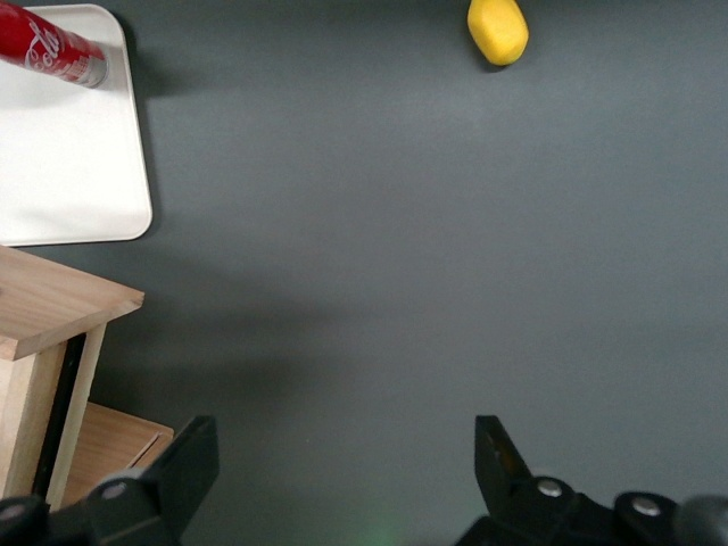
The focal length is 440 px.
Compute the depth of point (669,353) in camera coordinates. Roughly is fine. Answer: 60 centimetres
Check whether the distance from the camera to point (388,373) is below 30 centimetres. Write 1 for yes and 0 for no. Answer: 0
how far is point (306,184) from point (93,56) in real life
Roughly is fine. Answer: 28 centimetres
